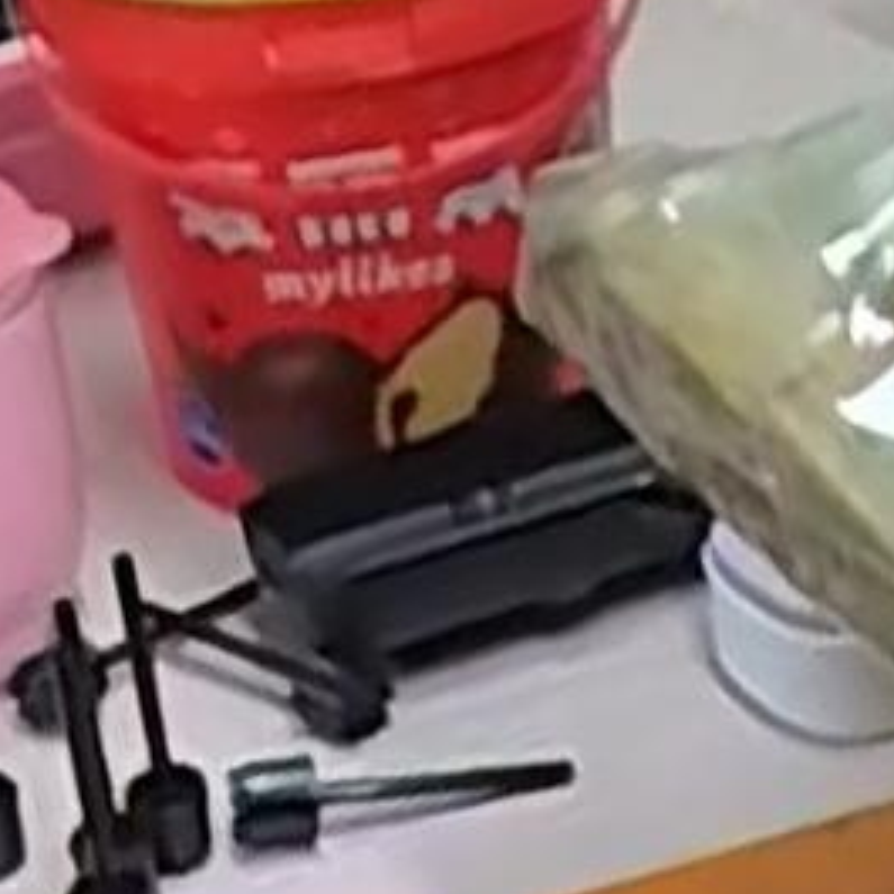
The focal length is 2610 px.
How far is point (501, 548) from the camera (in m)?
0.534
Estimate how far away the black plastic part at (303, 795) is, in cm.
48.7
